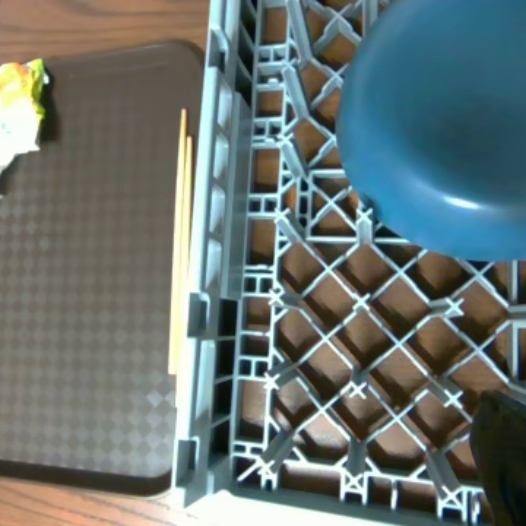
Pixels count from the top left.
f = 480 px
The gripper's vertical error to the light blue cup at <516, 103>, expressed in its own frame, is 1.7 in up.
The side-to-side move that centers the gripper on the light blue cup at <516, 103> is 6.2 in right.
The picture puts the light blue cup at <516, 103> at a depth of 10.3 in.
